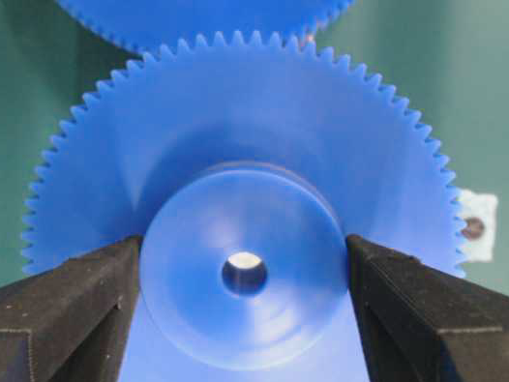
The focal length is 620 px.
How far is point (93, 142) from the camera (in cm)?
16.8
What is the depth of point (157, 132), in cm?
16.7
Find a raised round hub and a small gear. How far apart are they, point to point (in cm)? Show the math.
Raised round hub: pixel (289, 320), depth ≈ 16.4 cm
Small gear: pixel (194, 135), depth ≈ 16.7 cm
Gap in the image plane ≈ 5.6 cm
Depth gap = 16.7 - 16.4 = 0.3 cm
Distance = √(gap in the image plane² + depth gap²) = √(5.6² + 0.3²) = 5.6 cm
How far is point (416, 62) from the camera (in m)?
0.28
